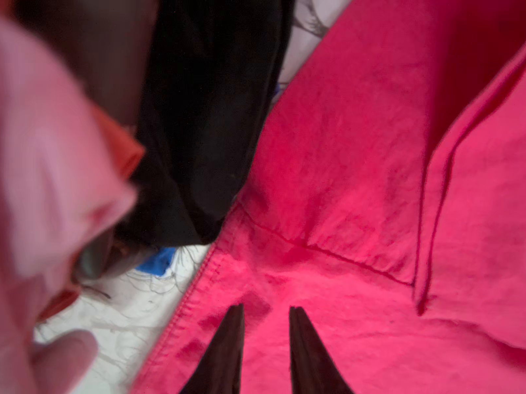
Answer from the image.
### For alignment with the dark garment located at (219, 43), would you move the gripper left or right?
left

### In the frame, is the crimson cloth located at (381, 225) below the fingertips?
no

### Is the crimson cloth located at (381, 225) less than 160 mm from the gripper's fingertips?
yes

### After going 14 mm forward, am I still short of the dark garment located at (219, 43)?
yes

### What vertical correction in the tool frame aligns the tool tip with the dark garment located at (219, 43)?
up by 97 mm

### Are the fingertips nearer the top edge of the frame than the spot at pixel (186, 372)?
yes

